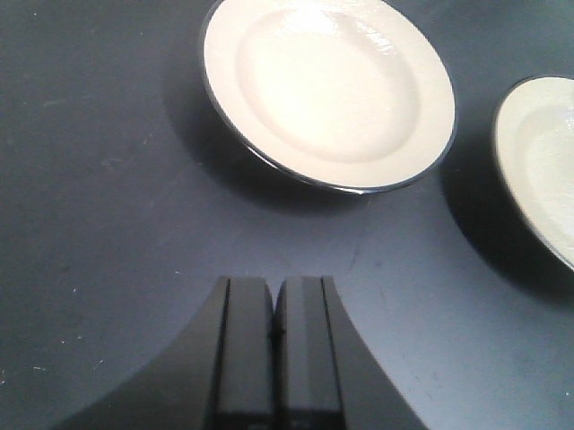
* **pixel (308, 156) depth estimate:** 32.7 cm
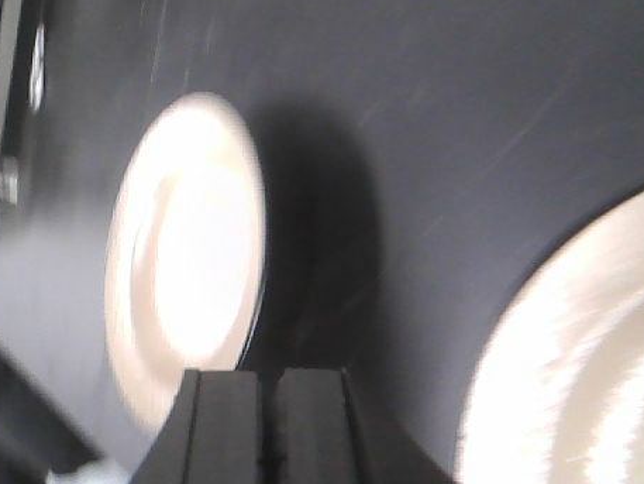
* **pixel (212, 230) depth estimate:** 46.4 cm
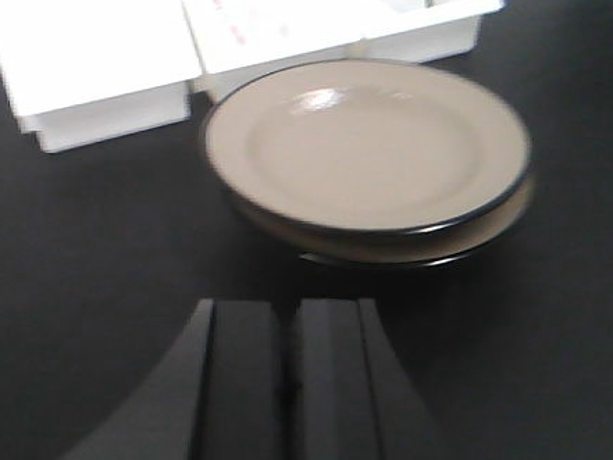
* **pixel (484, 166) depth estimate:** 46.7 cm
